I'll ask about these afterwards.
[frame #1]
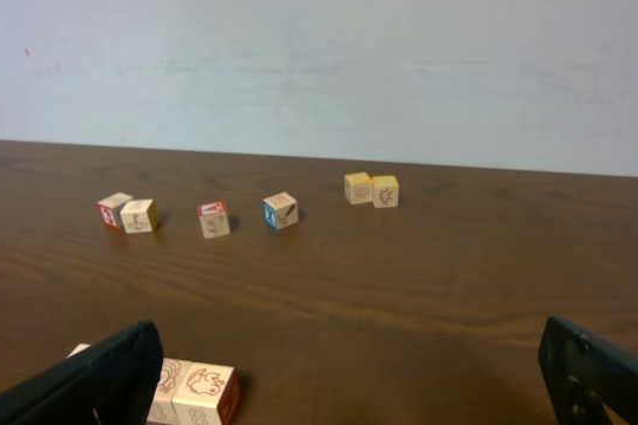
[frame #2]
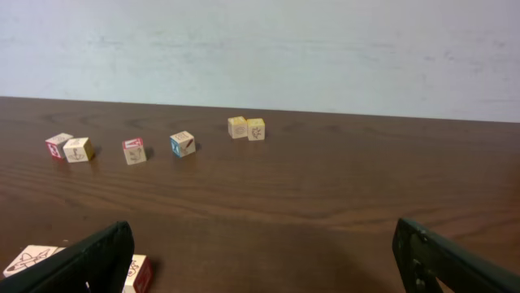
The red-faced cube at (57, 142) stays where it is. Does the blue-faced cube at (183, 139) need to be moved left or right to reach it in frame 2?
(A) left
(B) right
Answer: A
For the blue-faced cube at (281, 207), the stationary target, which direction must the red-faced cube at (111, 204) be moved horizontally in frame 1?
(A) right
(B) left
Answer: A
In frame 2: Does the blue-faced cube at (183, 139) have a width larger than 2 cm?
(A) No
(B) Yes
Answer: B
